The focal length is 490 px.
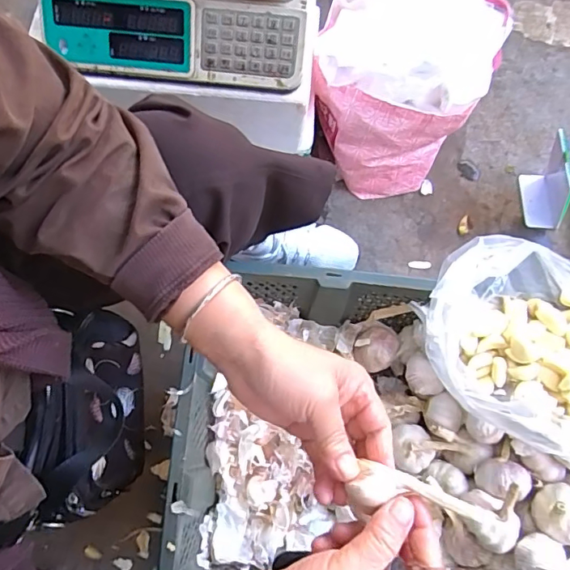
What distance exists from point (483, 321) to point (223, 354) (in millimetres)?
317

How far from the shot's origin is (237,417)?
56.7 cm

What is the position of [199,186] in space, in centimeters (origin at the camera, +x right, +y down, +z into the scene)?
(-6.7, -7.8, 37.7)

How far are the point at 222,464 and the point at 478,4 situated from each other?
28.90 inches

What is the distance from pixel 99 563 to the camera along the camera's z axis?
0.700 metres

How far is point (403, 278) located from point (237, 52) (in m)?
0.353

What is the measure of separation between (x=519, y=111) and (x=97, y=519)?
1.052 meters

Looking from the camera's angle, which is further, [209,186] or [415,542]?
[209,186]

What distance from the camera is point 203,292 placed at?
32.5cm

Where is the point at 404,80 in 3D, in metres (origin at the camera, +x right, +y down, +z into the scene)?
(0.171, -0.295, 0.688)

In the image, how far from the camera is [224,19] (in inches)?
23.18

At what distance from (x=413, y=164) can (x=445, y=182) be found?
0.109 metres

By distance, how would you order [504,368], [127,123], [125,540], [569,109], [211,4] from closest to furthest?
[127,123] → [504,368] → [211,4] → [125,540] → [569,109]

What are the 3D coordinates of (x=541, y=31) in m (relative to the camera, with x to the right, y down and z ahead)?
(0.569, -0.564, 1.063)

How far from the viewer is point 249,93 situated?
634mm

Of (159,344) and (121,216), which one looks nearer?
(121,216)

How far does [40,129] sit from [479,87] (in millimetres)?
636

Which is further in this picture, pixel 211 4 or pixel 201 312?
pixel 211 4

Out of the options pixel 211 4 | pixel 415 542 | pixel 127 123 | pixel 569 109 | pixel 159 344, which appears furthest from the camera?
pixel 569 109

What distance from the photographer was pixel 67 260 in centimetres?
35.5

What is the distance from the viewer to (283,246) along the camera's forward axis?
0.752 m

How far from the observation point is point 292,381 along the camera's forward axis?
12.44 inches

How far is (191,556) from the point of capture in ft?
1.758
